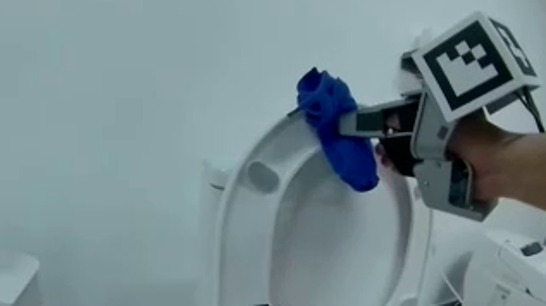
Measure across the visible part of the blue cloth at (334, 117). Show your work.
True size: about 15.6 cm
Edges: (309, 72), (373, 186)
Apparent size = sqrt((373 - 309)^2 + (186 - 72)^2) = 131 px
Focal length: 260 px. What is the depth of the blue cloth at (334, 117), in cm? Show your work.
Depth = focal length * true size / apparent size = 260 * 15.6 / 131 = 31.0 cm
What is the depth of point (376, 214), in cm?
36.2
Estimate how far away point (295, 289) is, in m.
0.327
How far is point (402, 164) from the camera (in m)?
0.254
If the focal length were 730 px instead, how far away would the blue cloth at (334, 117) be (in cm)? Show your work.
Depth = focal length * true size / apparent size = 730 * 15.6 / 131 = 86.9 cm
